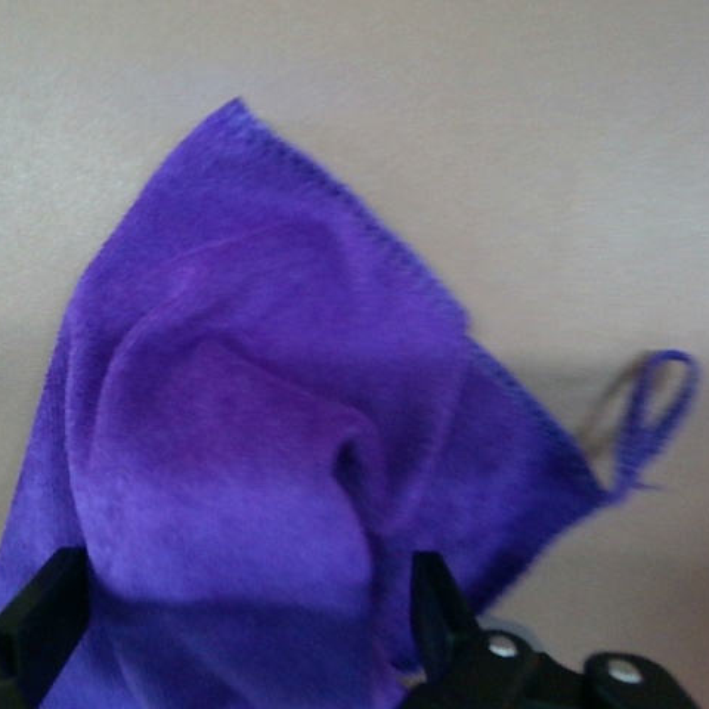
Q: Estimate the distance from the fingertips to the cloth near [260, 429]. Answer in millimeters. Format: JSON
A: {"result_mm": 52}
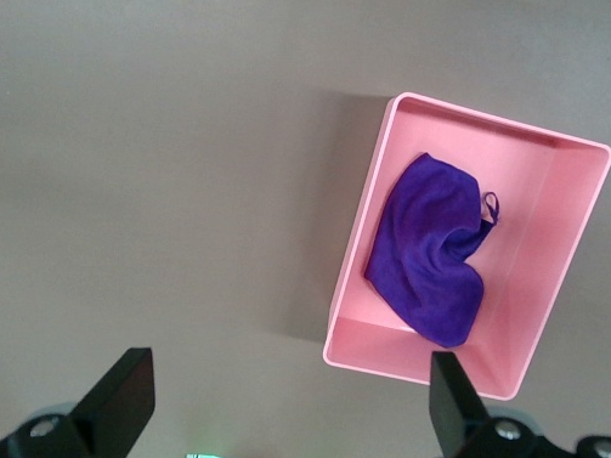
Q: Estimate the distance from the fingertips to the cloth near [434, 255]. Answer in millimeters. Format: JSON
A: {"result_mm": 435}
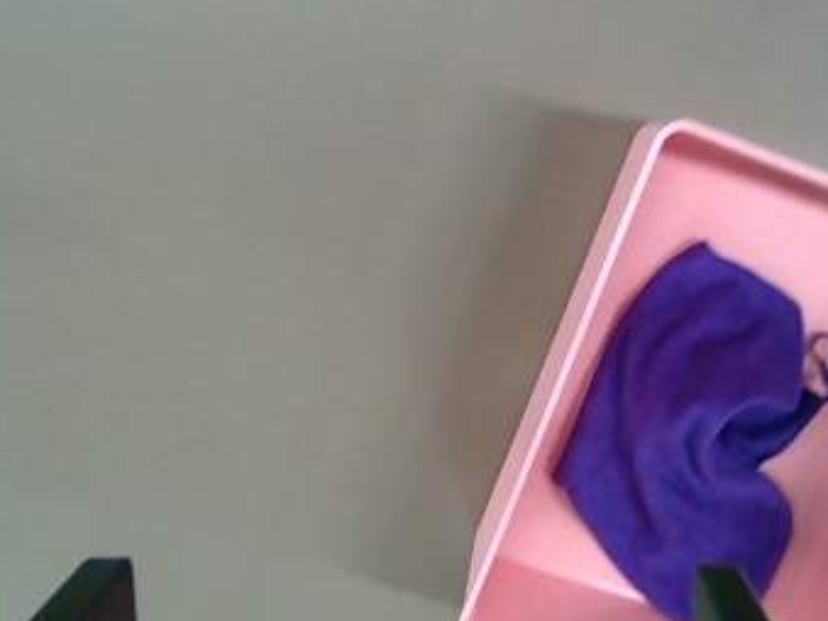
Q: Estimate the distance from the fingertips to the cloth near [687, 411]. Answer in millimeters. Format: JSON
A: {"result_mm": 423}
